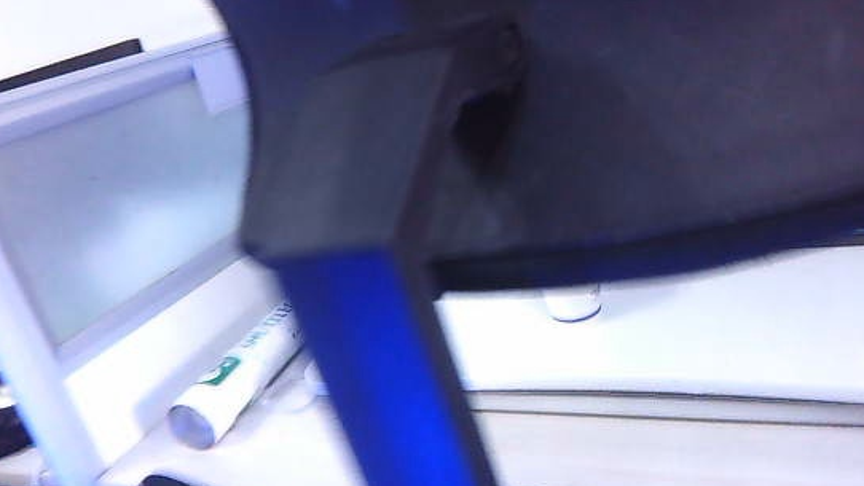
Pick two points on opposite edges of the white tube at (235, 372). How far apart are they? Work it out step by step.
True size ≈ 6.7 cm
Endpoints: (222, 359), (257, 394)
Apparent size = sqrt((257 - 222)^2 + (394 - 359)^2) = 49 px
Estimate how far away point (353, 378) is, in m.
0.169
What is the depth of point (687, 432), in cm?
69.6
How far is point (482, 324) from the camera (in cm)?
90.6
